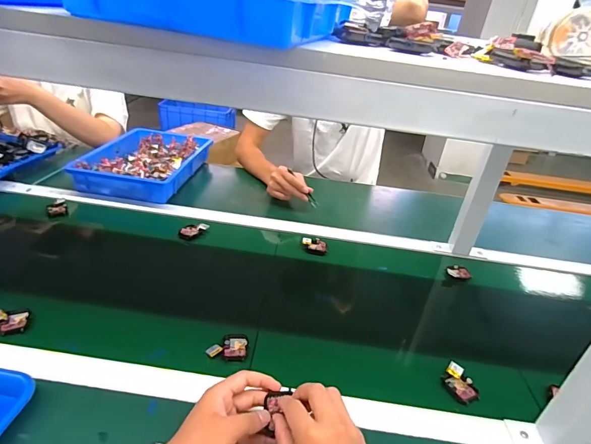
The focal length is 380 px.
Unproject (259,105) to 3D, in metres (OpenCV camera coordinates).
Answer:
(-0.032, -0.104, 0.338)

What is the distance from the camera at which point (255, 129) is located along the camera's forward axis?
1.100 metres

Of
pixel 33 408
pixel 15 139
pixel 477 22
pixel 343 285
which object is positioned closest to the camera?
pixel 33 408

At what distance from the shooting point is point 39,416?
43.0cm

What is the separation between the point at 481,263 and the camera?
82.4 centimetres

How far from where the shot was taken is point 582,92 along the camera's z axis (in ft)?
1.049

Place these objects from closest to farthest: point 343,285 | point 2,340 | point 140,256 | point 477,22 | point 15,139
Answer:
point 2,340 → point 15,139 → point 343,285 → point 140,256 → point 477,22

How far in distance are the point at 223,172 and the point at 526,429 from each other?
2.989ft

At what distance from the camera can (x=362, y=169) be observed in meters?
1.191

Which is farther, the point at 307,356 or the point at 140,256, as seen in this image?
the point at 140,256

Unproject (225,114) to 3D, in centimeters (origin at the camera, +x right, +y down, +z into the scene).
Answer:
(-49.2, -75.4, 267.6)

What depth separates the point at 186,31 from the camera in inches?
11.56

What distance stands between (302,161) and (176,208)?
437mm

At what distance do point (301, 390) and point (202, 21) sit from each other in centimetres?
35.4

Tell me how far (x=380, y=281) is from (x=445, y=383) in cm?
75.1

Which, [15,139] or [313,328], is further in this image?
[313,328]

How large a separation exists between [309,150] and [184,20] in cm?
85.6

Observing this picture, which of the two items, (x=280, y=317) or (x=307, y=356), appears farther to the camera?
(x=280, y=317)

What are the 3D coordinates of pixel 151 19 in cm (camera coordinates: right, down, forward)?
(-11.1, -15.6, 29.4)

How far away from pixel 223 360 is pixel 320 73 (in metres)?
0.404

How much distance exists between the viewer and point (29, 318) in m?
0.552

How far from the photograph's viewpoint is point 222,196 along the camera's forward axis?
3.305 feet

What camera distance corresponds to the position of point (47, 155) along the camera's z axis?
0.965 m
